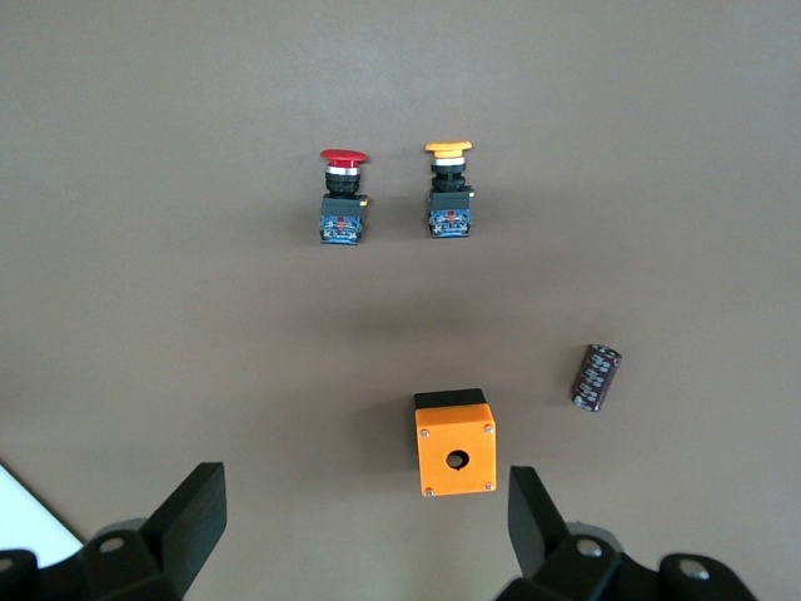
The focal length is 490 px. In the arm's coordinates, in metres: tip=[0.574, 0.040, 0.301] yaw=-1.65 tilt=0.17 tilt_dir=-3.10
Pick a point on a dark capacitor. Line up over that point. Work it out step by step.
Dark capacitor: at (597, 374)
Going straight down, the gripper lands at: (381, 274)
Error right in the picture ≈ 0.209 m
Error up in the picture ≈ -0.101 m
Picture right, in the arm's axes = (cos(yaw), sin(yaw)) = (cos(-1.65), sin(-1.65)) = (-0.079, -0.997)
Picture up, in the arm's axes = (-sin(yaw), cos(yaw)) = (0.997, -0.079)
Move = error right × picture right + error up × picture up = 0.209 × (-0.079, -0.997) + (-0.101) × (0.997, -0.079) = (-0.117, -0.200) m
Goal = tip + move = (0.574, 0.040) + (-0.117, -0.200) = (0.457, -0.160) m
Length of the move = √((-0.117)² + (-0.200)²) = 0.232 m
Already lined up (within 0.02 m)? 0.232 ≥ 0.02, so no
